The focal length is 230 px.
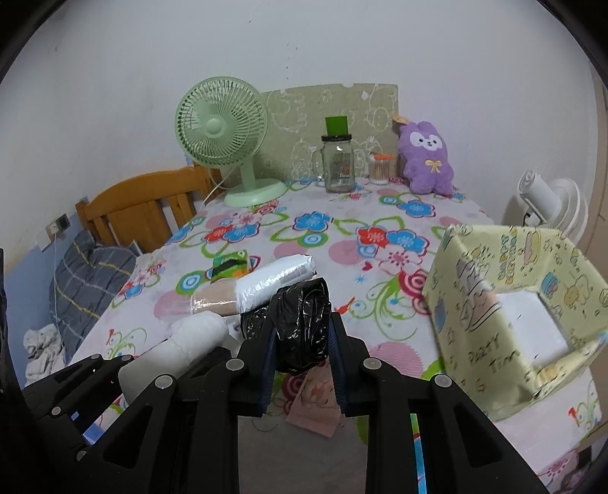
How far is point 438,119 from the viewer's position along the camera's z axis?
0.494 m

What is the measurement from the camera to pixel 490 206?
0.599m

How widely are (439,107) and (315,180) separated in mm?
437

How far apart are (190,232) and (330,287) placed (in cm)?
35.4

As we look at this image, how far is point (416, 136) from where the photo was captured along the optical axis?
0.477 meters

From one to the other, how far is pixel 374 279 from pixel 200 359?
22.7cm

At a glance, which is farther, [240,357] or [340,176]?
[340,176]

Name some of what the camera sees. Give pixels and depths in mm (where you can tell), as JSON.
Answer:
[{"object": "green fan", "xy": [224, 129], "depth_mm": 401}, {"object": "pink packet", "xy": [315, 403], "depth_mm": 159}, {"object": "cotton-swab cup", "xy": [380, 171], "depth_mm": 547}, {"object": "yellow patterned box", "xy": [517, 296]}, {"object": "glass jar", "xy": [338, 162]}, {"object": "purple plush", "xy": [428, 158], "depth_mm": 462}]

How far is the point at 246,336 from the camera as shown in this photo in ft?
0.437

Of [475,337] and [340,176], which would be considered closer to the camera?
[475,337]

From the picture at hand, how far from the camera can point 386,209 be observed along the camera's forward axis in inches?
17.37

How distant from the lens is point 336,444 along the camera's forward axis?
0.134 metres

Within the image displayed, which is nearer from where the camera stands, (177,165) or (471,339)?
(471,339)

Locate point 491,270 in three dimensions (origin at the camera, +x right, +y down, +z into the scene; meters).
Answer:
(0.201, 0.011, 0.188)

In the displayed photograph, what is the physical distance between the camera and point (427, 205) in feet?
1.441

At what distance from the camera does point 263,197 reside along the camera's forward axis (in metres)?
0.550

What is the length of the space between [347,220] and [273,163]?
0.363m

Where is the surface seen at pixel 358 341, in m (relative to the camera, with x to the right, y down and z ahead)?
(0.024, 0.034, 0.092)
